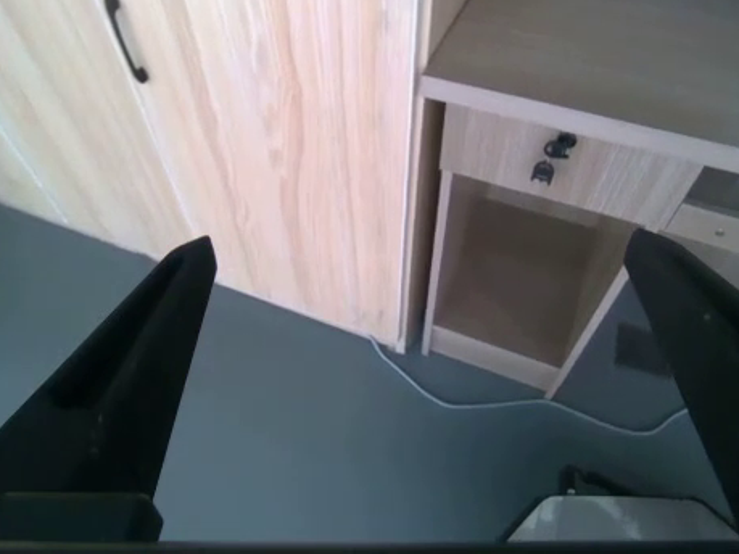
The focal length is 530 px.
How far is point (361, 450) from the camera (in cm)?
106.2
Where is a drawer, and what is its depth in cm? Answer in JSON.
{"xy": [623, 182], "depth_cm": 63.1}
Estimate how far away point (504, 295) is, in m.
1.122
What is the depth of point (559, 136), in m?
0.606
